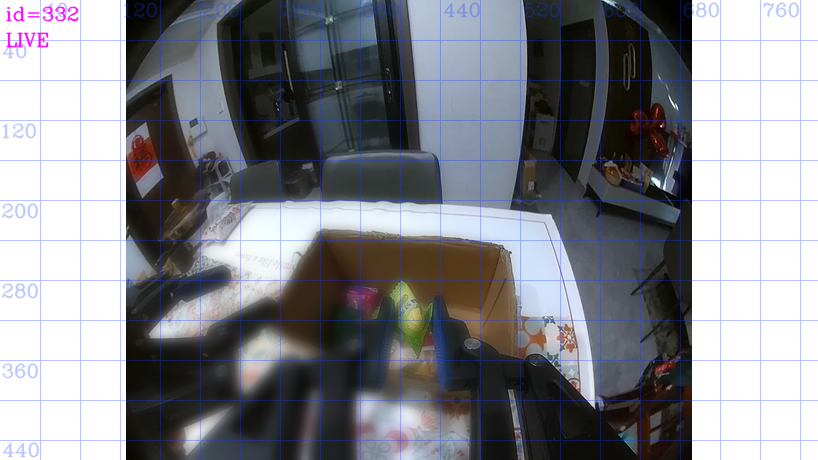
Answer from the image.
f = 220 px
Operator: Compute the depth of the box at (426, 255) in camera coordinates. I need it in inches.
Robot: 10.0 inches
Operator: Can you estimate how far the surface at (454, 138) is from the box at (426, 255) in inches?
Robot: 42.0 inches
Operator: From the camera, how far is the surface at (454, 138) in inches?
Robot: 43.5 inches
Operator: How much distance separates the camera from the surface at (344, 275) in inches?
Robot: 12.8 inches
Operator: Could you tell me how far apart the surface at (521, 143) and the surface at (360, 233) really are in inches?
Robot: 46.1 inches
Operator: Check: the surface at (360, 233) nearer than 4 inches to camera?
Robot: no
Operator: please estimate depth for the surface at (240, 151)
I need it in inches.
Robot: 53.0 inches
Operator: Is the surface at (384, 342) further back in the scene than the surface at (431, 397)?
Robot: no
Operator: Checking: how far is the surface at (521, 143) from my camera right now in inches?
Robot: 40.6 inches
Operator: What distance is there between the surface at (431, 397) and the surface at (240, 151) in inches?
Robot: 84.6 inches
